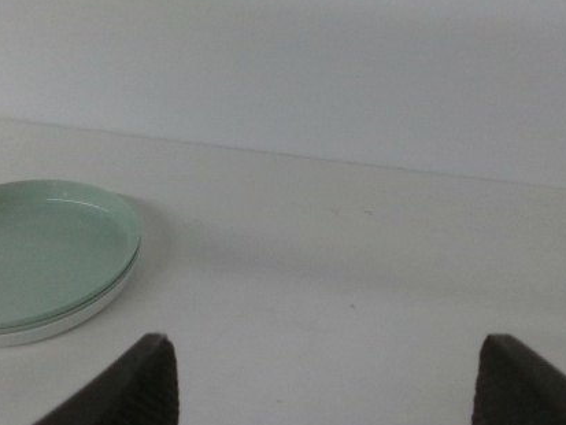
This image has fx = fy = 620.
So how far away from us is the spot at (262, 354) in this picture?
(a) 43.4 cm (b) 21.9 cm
a
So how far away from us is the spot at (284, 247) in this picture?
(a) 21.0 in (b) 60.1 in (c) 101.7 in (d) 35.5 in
a
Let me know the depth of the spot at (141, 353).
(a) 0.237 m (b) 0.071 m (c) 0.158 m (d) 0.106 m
d
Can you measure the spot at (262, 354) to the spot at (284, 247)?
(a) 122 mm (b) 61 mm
a
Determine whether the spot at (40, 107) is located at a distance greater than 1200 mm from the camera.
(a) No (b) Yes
a
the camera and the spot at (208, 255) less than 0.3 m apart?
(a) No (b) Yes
a
